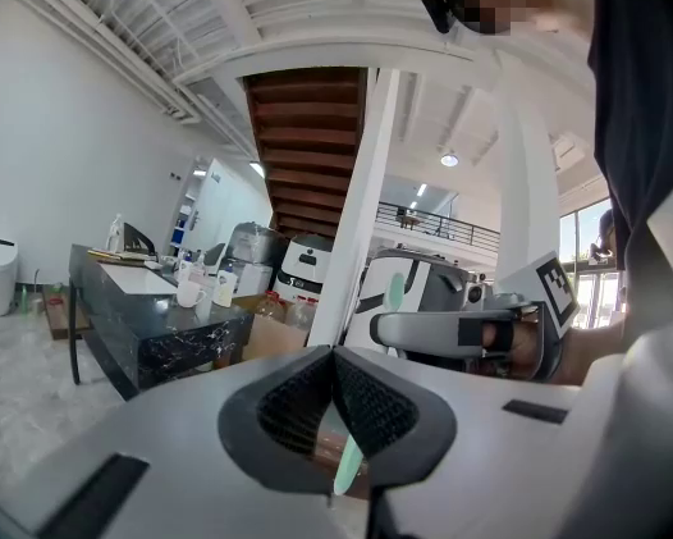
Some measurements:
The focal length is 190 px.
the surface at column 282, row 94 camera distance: 145.3 cm.
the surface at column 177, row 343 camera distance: 41.2 cm.
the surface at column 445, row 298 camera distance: 107.4 cm.
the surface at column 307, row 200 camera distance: 241.5 cm.
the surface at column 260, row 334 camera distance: 101.7 cm.
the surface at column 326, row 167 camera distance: 197.9 cm.
